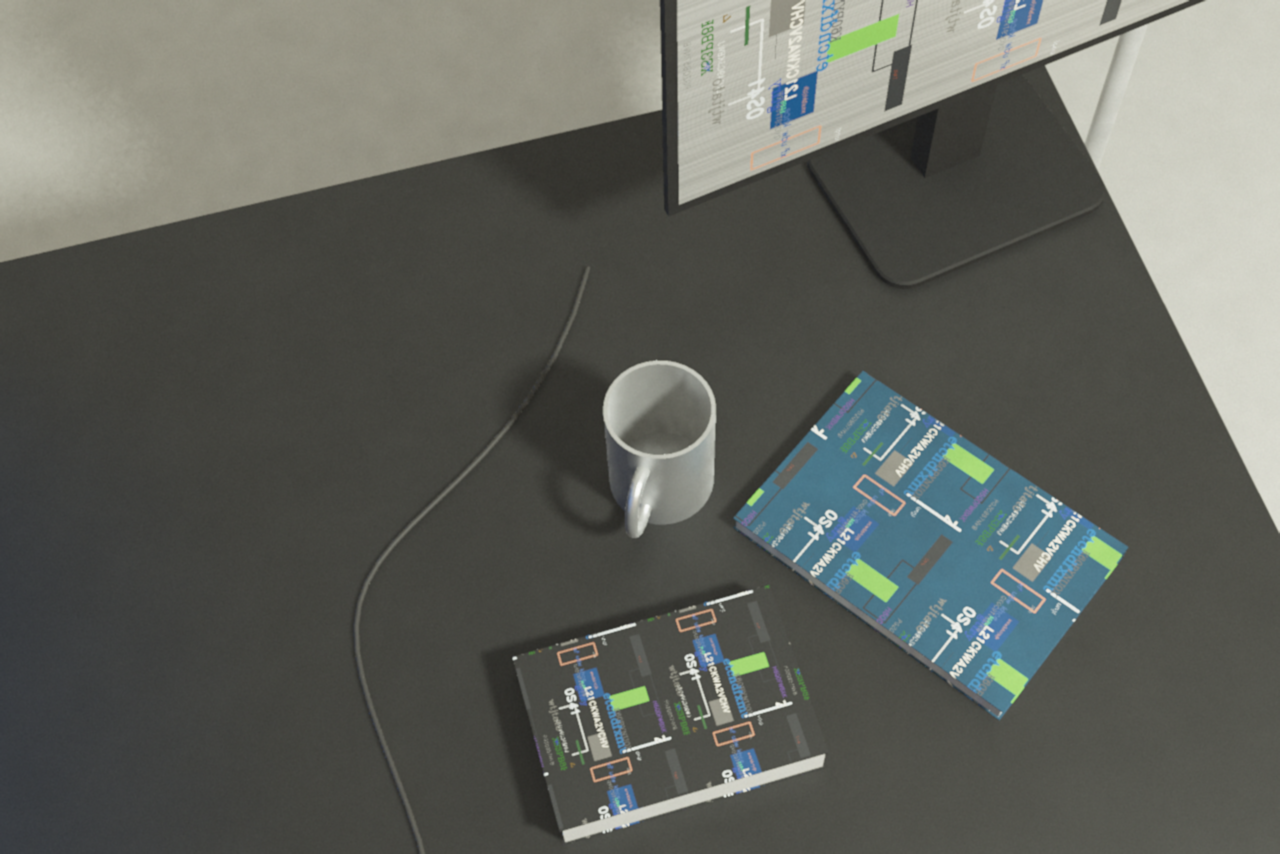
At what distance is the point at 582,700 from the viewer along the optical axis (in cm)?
123.4

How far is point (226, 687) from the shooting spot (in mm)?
1284

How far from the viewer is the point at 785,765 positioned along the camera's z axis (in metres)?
1.208

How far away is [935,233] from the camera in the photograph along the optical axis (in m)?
1.453

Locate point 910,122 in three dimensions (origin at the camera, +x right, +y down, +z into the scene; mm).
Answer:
(239, -269, 1510)

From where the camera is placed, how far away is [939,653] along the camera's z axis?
1.264 meters

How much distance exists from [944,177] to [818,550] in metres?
0.378

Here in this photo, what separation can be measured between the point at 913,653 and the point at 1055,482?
0.189 metres

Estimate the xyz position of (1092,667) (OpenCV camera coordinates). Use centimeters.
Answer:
(33.7, 17.9, 127.4)

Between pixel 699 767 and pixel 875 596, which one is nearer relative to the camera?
pixel 699 767

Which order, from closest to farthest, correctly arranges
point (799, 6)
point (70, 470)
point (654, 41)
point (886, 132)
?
point (799, 6) < point (70, 470) < point (886, 132) < point (654, 41)

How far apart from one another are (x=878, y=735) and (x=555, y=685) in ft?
0.785

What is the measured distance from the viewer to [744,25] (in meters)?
1.180

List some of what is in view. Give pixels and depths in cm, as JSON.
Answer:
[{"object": "mug", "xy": [659, 426], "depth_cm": 136.5}]

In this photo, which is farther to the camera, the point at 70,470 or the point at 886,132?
the point at 886,132

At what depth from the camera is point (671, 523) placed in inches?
52.73

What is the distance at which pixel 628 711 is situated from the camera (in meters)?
1.229

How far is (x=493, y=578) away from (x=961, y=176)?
0.538 metres
